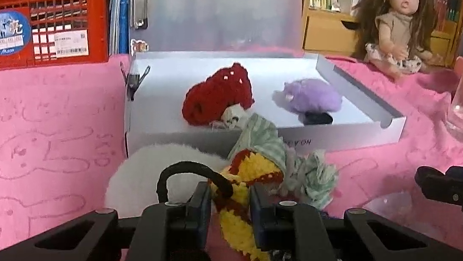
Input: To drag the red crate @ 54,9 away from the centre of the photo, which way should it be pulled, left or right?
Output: Left
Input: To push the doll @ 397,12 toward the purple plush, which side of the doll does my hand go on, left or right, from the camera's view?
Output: Right
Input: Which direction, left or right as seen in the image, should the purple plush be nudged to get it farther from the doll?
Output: Left
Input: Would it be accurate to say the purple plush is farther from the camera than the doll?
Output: No
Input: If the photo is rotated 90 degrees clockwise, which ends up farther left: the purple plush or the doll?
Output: The purple plush
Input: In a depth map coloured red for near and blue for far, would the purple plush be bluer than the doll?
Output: No
